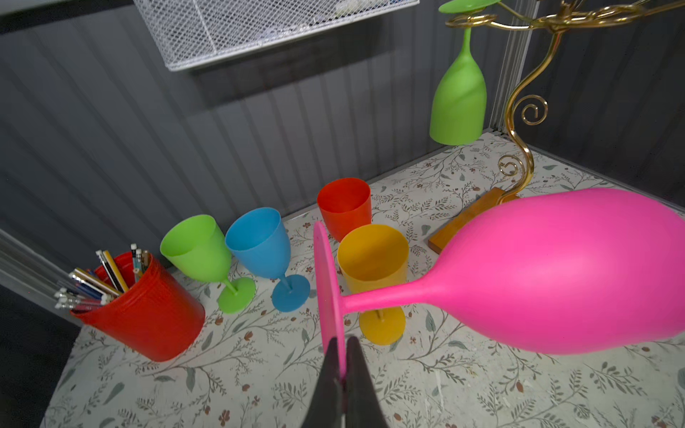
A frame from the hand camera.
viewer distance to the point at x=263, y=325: 42.5 centimeters.
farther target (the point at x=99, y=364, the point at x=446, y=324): The point at x=99, y=364.
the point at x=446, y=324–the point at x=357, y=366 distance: 35.1 centimeters.
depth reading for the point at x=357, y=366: 7.6 centimeters.
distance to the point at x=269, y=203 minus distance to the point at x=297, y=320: 20.3 centimeters.
